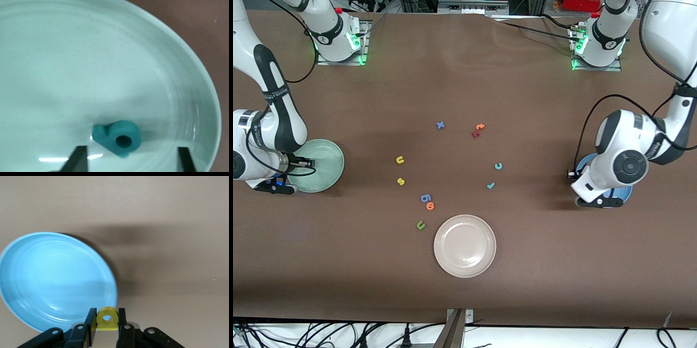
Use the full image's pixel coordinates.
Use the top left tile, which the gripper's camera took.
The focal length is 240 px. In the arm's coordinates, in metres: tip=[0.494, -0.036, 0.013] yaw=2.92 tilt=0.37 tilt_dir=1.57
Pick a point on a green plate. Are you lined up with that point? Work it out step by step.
Green plate: pixel (24, 44)
Going straight down, the gripper lands at: (133, 151)
Offset right in the image ≈ -0.058 m
Offset up in the image ≈ 0.080 m
Image right, in the arm's axes = (cos(yaw), sin(yaw)) = (cos(2.92), sin(2.92)) = (-0.976, 0.220)
Image up, in the arm's axes = (-sin(yaw), cos(yaw)) = (-0.220, -0.976)
Move = offset right × image right + offset up × image up = -0.058 × (-0.976, 0.220) + 0.080 × (-0.220, -0.976) = (0.039, -0.091) m
New position = tip + move = (0.494, -0.036) + (0.039, -0.091) = (0.533, -0.127) m
Distance to move = √(0.039² + (-0.091)²) = 0.099 m
Lined up (within 0.02 m)? 0.099 ≥ 0.02, so no
